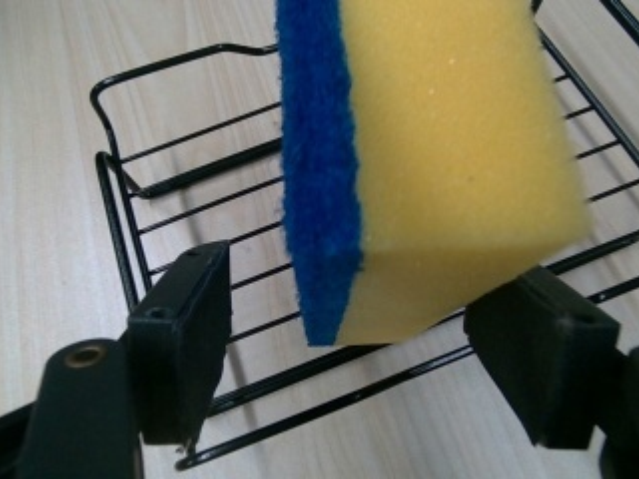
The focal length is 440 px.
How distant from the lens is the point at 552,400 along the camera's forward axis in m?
0.071

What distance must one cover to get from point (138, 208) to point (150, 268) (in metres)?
0.033

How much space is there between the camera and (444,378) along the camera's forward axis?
17.7 cm

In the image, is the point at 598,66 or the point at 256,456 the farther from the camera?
the point at 598,66

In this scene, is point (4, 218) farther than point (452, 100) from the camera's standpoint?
Yes

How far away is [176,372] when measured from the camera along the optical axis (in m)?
0.068

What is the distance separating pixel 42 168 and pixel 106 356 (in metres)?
0.203

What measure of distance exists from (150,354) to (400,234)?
4.4cm

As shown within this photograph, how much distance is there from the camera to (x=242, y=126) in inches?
8.87

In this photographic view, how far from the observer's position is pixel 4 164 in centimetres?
22.7

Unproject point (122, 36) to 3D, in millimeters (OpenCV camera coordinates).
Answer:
(-118, -121, 254)

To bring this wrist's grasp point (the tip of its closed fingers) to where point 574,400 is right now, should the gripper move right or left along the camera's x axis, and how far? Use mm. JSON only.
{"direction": "right", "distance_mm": 35}

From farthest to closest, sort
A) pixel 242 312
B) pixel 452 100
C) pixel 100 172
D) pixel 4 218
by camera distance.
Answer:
pixel 4 218 > pixel 242 312 > pixel 100 172 > pixel 452 100

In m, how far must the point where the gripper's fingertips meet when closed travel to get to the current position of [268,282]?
0.088

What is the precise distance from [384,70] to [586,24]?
243 mm

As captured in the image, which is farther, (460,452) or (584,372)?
(460,452)

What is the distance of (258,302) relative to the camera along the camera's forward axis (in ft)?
0.630

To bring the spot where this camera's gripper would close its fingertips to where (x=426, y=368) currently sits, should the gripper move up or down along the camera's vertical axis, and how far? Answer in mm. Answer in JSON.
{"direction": "down", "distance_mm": 34}

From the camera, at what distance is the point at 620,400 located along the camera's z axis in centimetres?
6.5

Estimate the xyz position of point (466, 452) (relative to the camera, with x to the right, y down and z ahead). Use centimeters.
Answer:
(5.6, 8.1, 16.7)

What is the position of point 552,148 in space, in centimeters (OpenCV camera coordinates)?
(2.8, -1.1, 5.3)

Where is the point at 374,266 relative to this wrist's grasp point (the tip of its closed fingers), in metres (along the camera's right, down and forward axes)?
(0.002, -0.003, -0.056)

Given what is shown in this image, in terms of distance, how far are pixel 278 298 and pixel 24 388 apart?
117mm

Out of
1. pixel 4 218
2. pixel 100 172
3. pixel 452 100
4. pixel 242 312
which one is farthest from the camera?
pixel 4 218

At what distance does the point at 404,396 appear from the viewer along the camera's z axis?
0.575ft

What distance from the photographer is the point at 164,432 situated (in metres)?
0.071

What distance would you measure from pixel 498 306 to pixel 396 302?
22 millimetres
